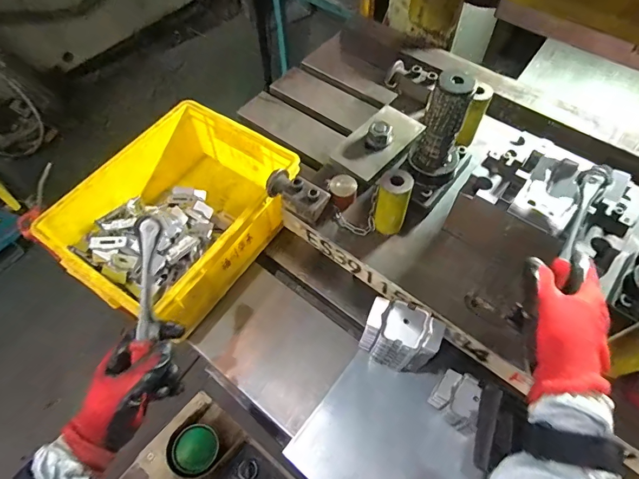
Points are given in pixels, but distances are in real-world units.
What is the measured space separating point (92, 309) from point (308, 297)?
4.692ft

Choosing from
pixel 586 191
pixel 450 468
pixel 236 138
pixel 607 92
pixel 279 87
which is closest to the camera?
pixel 586 191

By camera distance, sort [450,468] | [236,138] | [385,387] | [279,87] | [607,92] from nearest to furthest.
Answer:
[450,468]
[385,387]
[236,138]
[279,87]
[607,92]

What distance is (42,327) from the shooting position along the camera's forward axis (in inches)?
66.86

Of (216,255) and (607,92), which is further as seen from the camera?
(607,92)

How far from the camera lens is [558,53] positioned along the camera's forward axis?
1057 mm

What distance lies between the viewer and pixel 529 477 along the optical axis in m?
0.31

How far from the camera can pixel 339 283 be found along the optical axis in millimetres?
669

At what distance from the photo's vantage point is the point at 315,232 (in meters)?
0.58

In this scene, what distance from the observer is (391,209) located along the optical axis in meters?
0.53

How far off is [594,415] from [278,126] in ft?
2.49

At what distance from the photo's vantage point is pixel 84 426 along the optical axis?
0.39 m

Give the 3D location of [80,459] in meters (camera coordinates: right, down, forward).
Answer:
(-0.224, 0.206, 0.381)

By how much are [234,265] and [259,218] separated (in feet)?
0.30

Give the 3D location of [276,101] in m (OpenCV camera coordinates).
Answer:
(-0.094, -0.302, 0.887)

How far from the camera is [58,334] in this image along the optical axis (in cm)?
170.8

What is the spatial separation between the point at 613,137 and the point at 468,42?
16.35 inches

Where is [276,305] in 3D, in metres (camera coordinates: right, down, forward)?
(-0.070, 0.109, 0.667)

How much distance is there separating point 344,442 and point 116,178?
550 millimetres

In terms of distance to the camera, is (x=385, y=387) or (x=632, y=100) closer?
(x=385, y=387)

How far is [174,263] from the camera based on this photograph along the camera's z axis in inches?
24.32

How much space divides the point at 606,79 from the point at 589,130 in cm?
39.5

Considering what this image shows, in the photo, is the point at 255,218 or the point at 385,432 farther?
the point at 255,218
